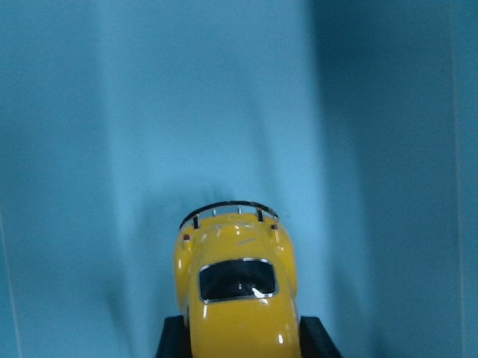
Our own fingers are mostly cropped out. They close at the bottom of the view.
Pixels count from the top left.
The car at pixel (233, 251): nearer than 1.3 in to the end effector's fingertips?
no
